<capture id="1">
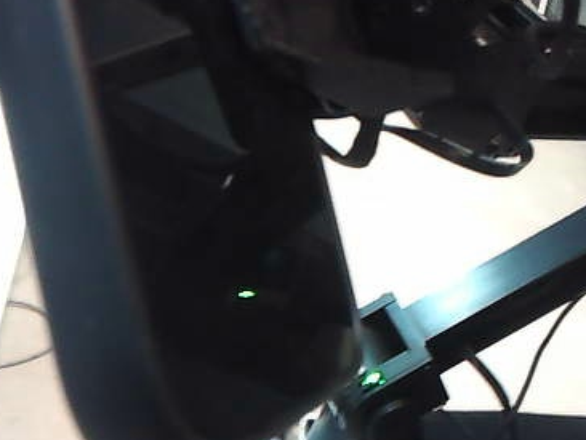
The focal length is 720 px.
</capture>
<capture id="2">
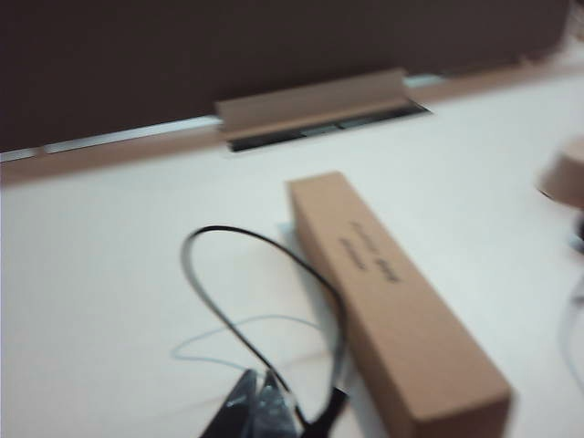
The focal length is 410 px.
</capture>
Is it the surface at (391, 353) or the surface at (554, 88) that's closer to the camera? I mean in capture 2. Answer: The surface at (391, 353).
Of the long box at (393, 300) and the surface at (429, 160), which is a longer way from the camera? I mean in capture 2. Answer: The surface at (429, 160).
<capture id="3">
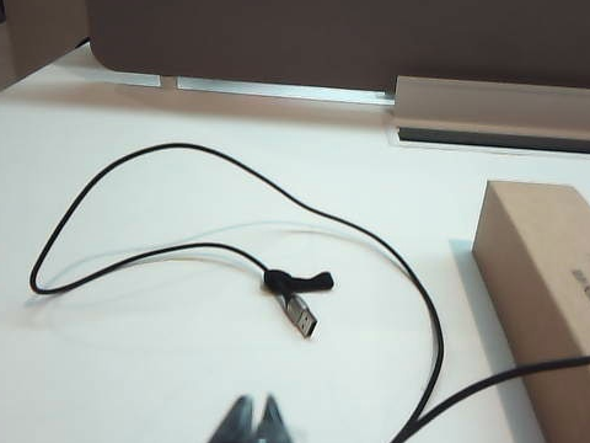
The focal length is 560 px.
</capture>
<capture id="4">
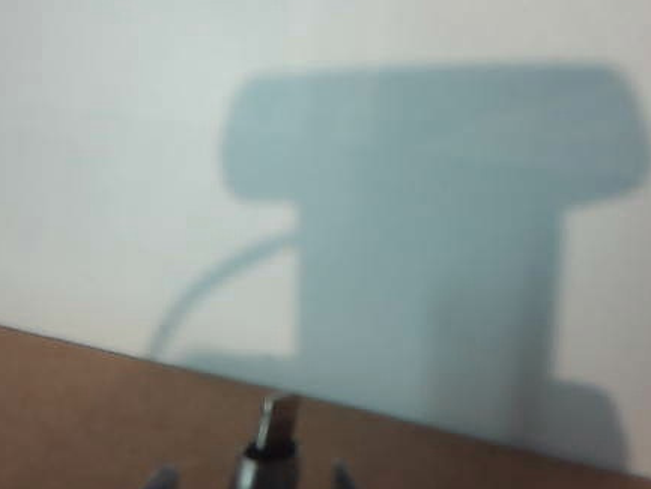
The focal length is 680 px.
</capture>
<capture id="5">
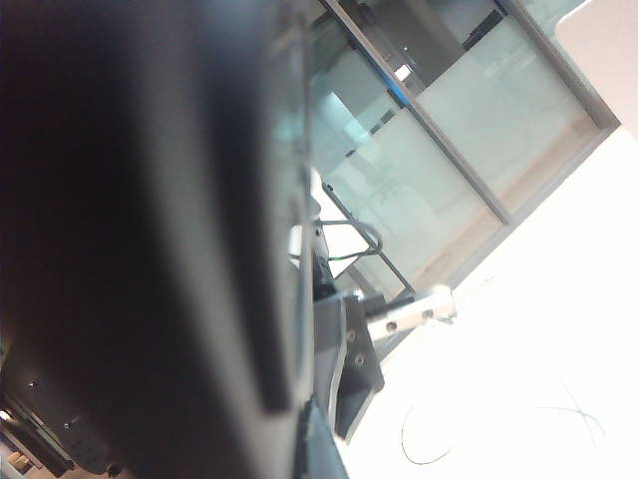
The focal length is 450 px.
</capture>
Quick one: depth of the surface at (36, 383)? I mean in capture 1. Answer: 1.49m.
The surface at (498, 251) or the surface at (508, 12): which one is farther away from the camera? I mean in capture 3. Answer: The surface at (508, 12).
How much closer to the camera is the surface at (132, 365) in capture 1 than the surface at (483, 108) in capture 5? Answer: 2.83m.
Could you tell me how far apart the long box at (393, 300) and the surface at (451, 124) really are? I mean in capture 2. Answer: 0.52m.
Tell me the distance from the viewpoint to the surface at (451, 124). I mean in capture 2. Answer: 0.73m.
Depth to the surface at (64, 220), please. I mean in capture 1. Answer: 0.07m.
